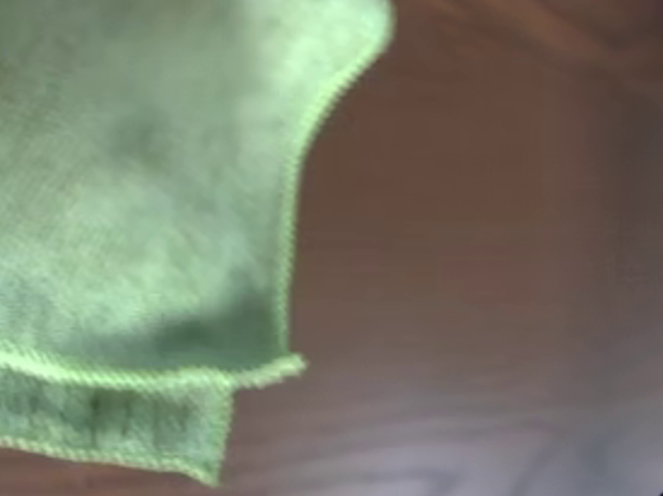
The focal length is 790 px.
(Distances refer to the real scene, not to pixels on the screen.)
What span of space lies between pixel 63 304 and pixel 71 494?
0.05 metres

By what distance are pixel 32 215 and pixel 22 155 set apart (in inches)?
0.54

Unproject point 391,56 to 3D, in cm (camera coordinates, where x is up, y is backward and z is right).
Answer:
(6.5, -27.0, 2.0)

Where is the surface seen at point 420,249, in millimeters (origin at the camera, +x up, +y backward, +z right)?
(-1, -293, 32)

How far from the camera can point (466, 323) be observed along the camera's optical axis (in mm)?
321

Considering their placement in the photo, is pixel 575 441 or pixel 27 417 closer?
pixel 27 417

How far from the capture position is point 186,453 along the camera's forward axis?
7.39 inches

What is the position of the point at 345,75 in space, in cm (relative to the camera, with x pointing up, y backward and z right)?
(4.7, -21.8, 0.3)

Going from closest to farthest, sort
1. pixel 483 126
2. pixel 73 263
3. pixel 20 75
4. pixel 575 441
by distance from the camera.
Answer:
pixel 20 75 < pixel 73 263 < pixel 483 126 < pixel 575 441

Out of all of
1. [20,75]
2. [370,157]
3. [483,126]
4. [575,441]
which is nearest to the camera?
[20,75]

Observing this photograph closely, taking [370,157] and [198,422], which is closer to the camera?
[198,422]

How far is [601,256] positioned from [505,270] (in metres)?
0.10

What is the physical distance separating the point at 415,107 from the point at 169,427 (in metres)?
0.15

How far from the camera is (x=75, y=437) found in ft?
0.57

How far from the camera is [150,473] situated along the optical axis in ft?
0.68

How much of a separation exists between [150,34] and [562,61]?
0.24 metres

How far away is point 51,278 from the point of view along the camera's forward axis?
0.17 m

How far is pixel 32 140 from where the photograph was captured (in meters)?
0.16

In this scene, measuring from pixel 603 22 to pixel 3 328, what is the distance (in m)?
0.33

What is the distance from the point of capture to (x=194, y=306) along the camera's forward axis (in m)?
0.20

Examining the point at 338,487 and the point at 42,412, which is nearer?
the point at 42,412

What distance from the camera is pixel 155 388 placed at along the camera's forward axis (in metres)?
0.19

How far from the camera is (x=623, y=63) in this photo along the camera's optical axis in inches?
16.15
